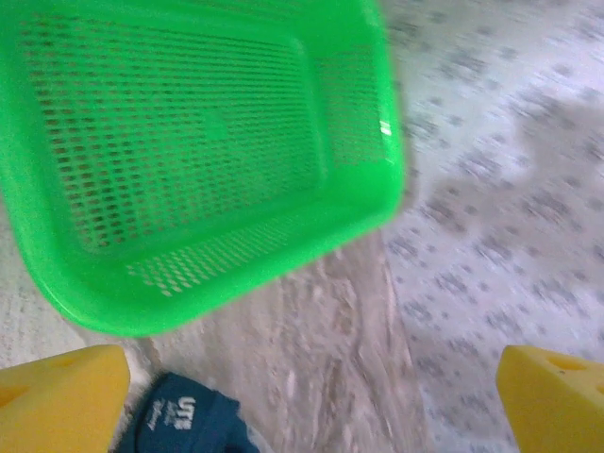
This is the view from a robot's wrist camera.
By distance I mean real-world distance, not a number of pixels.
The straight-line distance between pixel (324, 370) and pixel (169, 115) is 13.9 in.
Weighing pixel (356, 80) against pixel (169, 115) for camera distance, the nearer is pixel (169, 115).
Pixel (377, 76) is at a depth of 16.2 in.
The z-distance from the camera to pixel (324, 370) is 18.8 in.
